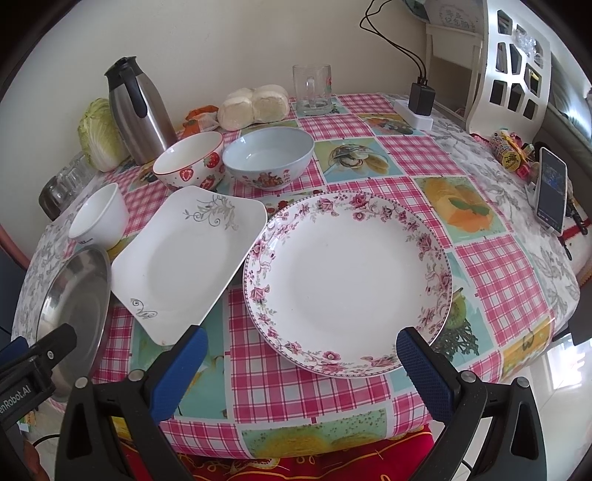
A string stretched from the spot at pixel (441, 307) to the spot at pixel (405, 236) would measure 84 mm.
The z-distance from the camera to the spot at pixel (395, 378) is 152 mm.
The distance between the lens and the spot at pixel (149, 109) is 327 mm.
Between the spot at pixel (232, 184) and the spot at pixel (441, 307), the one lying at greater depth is the spot at pixel (232, 184).
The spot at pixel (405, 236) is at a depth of 212 mm.
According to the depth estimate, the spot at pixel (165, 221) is 254 mm from the camera.
